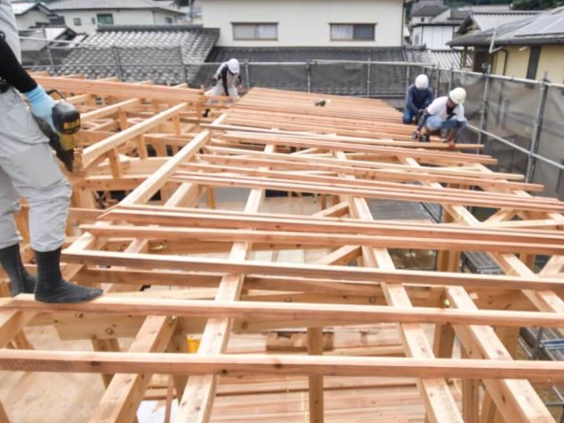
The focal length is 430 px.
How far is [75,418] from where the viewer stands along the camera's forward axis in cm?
473

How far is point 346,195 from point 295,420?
8.16 feet

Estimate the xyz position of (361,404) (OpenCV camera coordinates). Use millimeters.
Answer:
(916, 2191, 4660)

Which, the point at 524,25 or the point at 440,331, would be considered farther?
the point at 524,25

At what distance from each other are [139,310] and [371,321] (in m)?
1.24

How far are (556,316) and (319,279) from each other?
1.43 meters

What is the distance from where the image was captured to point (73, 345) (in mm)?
5864

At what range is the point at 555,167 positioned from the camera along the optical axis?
650 cm

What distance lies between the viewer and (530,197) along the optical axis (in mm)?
4282

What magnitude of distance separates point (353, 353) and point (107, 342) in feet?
9.01

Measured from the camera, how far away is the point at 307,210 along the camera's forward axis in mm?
8790

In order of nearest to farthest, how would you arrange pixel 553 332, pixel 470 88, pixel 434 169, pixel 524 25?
1. pixel 434 169
2. pixel 553 332
3. pixel 470 88
4. pixel 524 25

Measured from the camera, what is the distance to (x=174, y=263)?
2693 millimetres

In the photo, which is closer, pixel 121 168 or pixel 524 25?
pixel 121 168

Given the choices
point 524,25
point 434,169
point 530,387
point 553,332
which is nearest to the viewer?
point 530,387

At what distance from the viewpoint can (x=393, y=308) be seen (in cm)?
221

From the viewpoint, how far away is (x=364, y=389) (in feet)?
15.9

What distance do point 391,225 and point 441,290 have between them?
0.74 metres

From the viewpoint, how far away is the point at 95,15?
45.8m

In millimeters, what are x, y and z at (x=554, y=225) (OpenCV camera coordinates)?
(2588, 131, 3733)

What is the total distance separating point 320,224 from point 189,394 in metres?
1.67

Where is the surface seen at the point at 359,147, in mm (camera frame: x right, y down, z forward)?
(1079, -869, 5704)

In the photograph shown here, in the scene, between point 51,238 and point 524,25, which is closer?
point 51,238
